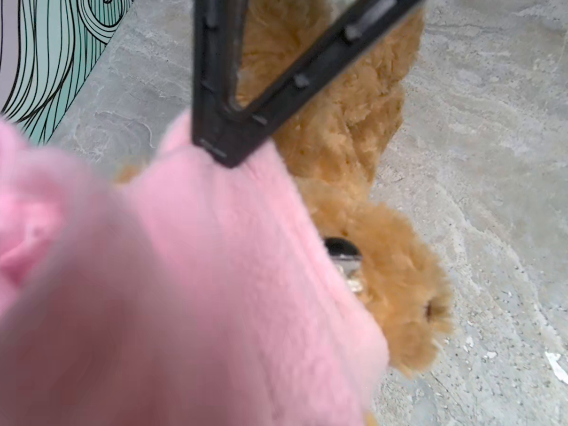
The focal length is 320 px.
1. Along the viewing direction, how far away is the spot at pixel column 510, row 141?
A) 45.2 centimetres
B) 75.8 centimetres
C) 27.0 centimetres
C
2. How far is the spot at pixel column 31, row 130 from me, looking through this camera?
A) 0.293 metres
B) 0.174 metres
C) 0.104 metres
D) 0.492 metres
D
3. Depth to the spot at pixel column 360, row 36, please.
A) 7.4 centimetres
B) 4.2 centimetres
A
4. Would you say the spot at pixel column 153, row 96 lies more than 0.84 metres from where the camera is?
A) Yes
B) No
B
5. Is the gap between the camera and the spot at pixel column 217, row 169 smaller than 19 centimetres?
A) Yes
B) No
A
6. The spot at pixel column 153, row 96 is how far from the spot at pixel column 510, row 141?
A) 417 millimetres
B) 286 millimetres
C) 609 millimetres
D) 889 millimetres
A
